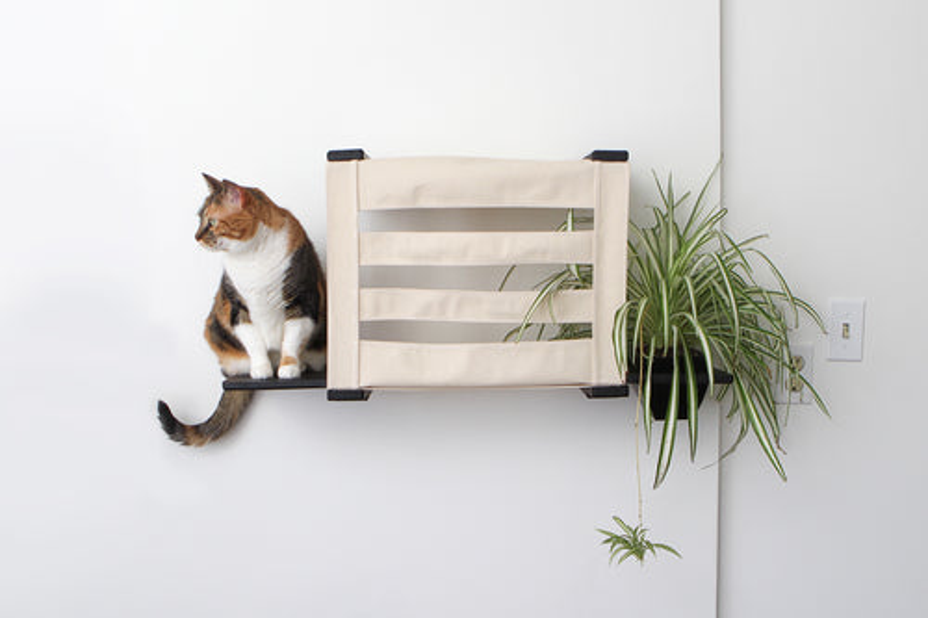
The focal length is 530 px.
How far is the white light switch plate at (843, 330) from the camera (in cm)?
103.7
